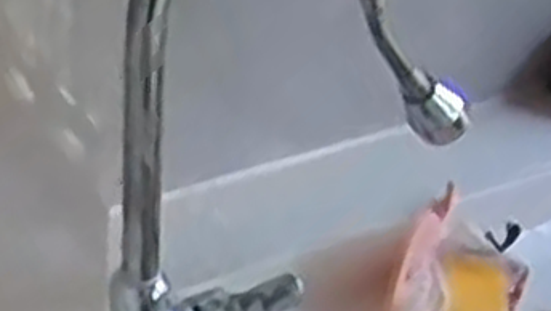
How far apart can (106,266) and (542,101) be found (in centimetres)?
62.1

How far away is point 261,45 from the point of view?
94.0cm

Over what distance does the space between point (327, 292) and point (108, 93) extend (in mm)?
283

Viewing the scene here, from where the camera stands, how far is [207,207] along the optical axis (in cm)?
92.7

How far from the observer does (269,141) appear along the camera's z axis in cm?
99.6

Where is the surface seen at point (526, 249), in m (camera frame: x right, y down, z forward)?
(0.211, 0.079, 1.021)

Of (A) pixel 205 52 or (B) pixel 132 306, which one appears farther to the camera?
(A) pixel 205 52

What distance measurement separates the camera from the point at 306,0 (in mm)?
878

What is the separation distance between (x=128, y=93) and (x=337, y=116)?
27.0 centimetres

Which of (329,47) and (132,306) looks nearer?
(132,306)

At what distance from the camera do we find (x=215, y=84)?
99.7 cm

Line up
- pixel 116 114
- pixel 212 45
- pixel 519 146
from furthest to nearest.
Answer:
pixel 519 146 > pixel 212 45 > pixel 116 114

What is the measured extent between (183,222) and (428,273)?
0.194 metres

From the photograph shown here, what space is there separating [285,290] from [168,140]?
0.344 m

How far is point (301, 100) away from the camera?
0.944 metres

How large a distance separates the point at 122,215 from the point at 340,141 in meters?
0.262

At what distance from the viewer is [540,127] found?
1240 mm

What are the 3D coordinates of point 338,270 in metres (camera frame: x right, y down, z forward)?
(0.047, 0.085, 0.883)

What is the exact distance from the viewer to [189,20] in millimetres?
975

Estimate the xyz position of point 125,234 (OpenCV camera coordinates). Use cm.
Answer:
(-9.3, 4.9, 73.3)

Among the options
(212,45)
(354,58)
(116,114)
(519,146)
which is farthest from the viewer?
(519,146)

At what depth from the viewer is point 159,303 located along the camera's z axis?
0.755 m

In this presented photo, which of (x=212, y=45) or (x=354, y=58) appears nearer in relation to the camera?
(x=354, y=58)
